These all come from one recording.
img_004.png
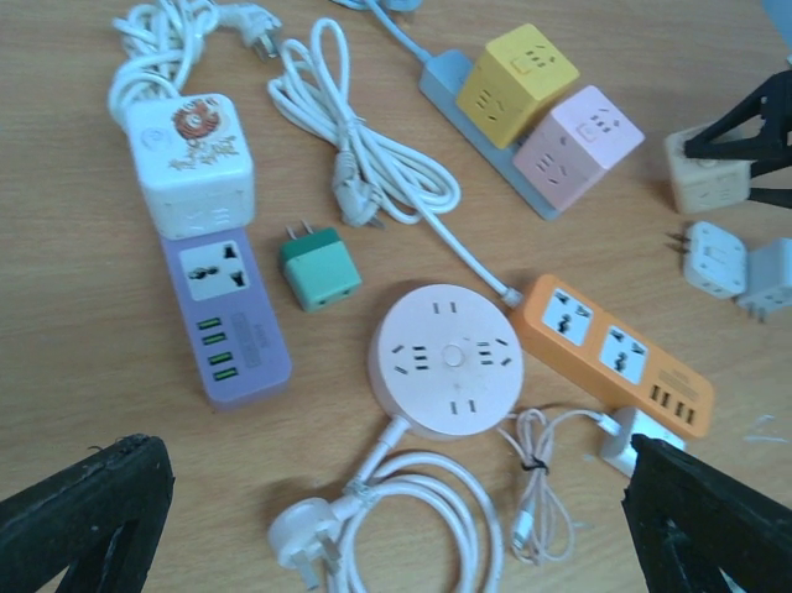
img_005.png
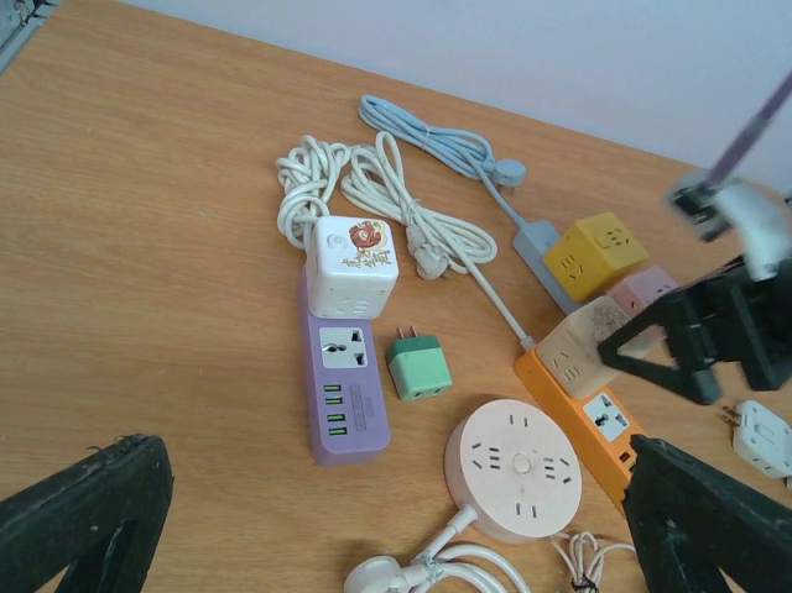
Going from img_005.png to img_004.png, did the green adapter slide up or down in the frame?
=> Up
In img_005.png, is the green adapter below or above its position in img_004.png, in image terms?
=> Below
